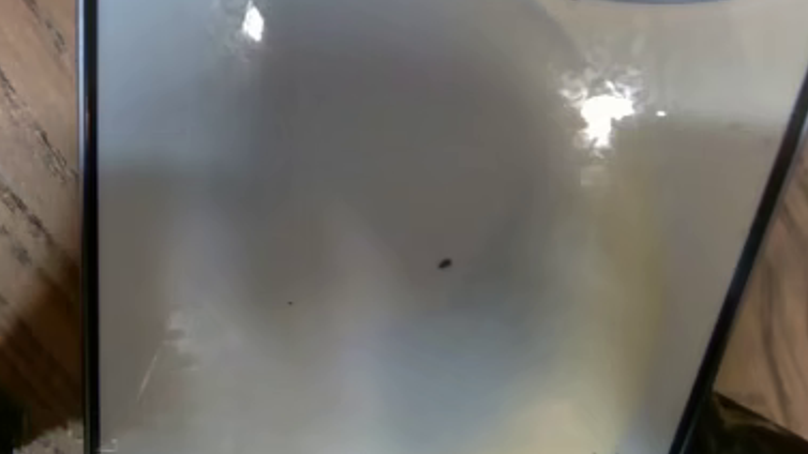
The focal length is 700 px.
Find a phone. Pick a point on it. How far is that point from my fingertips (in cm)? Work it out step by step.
Where the fingertips would meet: at (336, 420), depth ≈ 9.5 cm
Phone: at (466, 5), depth ≈ 7.8 cm
Ahead = object depth - fingertip depth = 7.8 - 9.5 = -1.7 cm
Right of the fingertips ≈ 1.5 cm
Down from the fingertips ≈ -5.3 cm
Total distance = sqrt(ahead^2 + right^2 + down^2) = sqrt((-1.7)^2 + 1.5^2 + (-5.3)^2) = 5.8 cm
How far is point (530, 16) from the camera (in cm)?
7.8
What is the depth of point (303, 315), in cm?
9.2
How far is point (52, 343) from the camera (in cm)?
9.6
